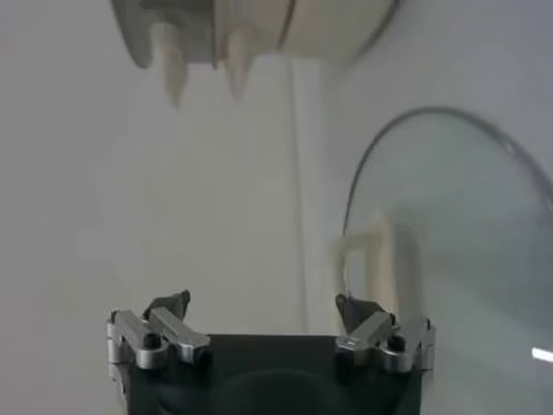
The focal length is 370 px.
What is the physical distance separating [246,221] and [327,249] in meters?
0.167

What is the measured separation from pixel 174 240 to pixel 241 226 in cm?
11.1

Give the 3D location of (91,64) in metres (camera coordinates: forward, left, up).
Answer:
(0.583, 0.300, 0.231)

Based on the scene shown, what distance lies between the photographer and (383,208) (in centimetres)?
34.7

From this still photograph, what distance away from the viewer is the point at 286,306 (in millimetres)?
609

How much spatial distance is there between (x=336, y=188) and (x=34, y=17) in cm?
55.7

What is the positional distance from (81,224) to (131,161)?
125 mm

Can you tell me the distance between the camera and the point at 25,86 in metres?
0.557

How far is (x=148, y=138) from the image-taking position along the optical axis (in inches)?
23.19

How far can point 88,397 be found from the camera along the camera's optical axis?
0.535 meters

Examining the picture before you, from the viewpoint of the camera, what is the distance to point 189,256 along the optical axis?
1.920 ft

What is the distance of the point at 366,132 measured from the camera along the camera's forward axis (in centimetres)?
36.7

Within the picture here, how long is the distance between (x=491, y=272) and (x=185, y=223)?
0.452 m

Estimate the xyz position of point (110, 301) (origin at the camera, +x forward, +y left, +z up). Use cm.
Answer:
(55.4, 25.7, -14.6)

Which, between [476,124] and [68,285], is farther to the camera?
[68,285]

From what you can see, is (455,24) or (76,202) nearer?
(455,24)

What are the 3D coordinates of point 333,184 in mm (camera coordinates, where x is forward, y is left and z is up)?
(457, -68, 28)

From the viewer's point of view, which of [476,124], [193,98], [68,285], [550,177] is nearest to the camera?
[550,177]

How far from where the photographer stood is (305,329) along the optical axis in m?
0.601

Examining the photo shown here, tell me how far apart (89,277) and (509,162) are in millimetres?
552

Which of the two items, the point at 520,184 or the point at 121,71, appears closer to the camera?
the point at 520,184

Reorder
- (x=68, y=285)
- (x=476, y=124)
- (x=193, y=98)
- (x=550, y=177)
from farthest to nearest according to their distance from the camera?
(x=193, y=98), (x=68, y=285), (x=476, y=124), (x=550, y=177)

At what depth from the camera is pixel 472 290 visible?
0.801 ft
